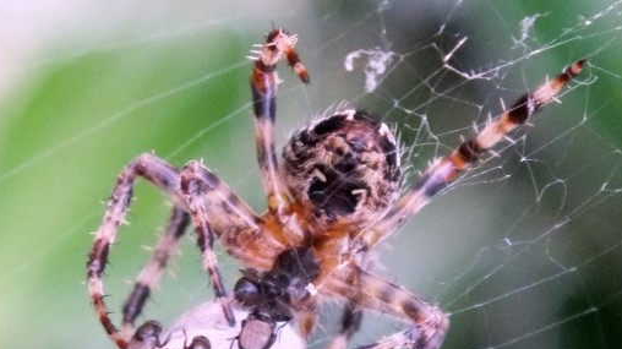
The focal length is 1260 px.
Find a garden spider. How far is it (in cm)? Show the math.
Pixel: (305, 234)
Edges: (99, 311), (584, 61)
Span in the image = √((584 − 99)² + (311 − 61)²) = 546 px
Actual span ≈ 2.9 cm
Depth = focal length × actual span ÷ span in the image = 1260 × 2.9 ÷ 546 = 6.7 cm
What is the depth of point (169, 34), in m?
0.068
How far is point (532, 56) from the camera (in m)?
0.070
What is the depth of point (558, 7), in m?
0.069
